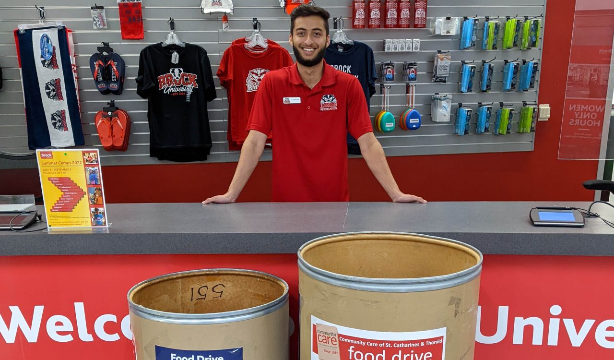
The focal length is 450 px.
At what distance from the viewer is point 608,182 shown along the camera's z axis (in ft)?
5.14

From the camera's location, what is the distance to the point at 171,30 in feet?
12.4

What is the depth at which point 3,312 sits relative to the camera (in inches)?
56.9

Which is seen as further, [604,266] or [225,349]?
[604,266]

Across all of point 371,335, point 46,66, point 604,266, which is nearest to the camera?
point 371,335

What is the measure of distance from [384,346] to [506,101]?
3.88 m

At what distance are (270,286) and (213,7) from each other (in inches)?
122

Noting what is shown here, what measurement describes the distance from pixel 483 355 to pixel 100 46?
3672 mm

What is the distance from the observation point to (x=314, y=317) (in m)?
0.95

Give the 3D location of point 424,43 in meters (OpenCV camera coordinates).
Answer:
(1.04, -1.21, 4.03)

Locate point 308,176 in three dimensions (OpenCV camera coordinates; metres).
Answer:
(0.01, -0.02, 2.43)

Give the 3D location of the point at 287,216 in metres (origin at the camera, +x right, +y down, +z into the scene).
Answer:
(-0.07, 0.13, 1.59)

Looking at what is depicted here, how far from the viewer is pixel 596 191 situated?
3730mm

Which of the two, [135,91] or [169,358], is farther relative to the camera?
[135,91]

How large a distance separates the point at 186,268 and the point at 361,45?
2906 mm

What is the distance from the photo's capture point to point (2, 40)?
3.76 metres

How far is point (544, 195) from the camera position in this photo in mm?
4438

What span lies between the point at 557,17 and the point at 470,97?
1034 millimetres

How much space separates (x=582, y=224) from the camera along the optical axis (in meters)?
1.38

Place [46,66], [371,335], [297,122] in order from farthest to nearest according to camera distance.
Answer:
[46,66]
[297,122]
[371,335]

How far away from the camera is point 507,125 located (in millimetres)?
4156

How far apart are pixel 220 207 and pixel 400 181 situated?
8.96 ft
